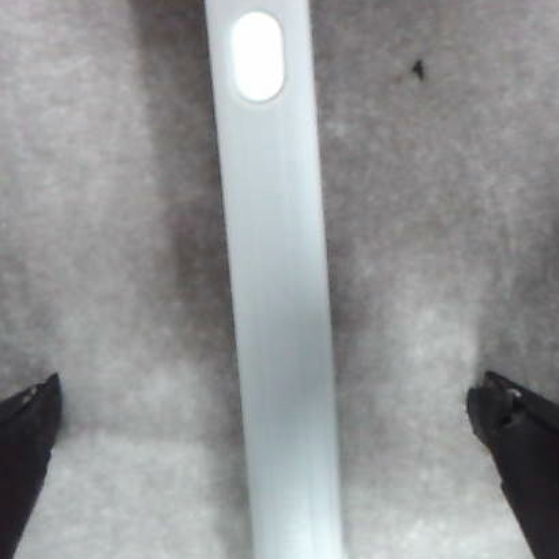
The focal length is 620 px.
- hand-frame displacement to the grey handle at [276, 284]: Right 0.1 cm, up 3.0 cm and back 1.0 cm
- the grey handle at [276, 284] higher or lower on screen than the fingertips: Higher
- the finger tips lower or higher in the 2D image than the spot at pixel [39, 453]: Higher
